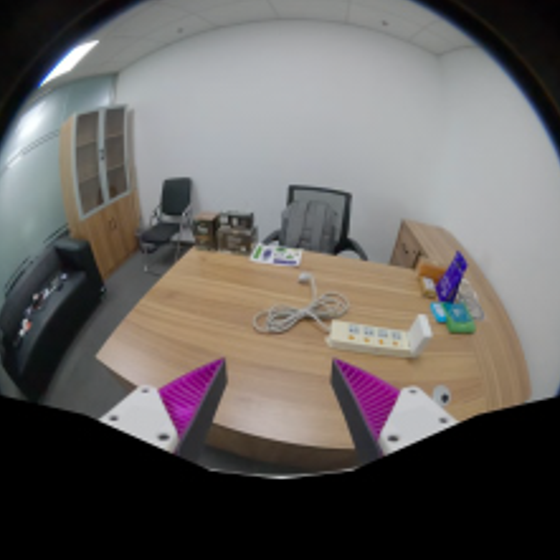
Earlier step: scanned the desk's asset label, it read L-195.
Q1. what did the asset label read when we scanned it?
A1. L-195

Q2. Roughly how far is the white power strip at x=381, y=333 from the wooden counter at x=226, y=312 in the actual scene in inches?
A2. A string stretched from the white power strip at x=381, y=333 to the wooden counter at x=226, y=312 would measure 17.0 in.

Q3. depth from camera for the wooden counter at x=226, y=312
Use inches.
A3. Relative to the camera, the wooden counter at x=226, y=312 sits at a depth of 24.5 in.

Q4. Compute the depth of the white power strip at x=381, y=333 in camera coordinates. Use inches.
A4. Relative to the camera, the white power strip at x=381, y=333 sits at a depth of 21.0 in.

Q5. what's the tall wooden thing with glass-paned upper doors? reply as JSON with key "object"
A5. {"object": "cabinet"}

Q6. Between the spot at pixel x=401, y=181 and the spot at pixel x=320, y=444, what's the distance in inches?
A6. In the real scene, the spot at pixel x=401, y=181 and the spot at pixel x=320, y=444 are separated by 75.8 in, point to point.

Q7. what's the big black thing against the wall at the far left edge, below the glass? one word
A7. sofa

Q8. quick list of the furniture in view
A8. desk, office chair, black side chair, sofa, cabinet, side counter

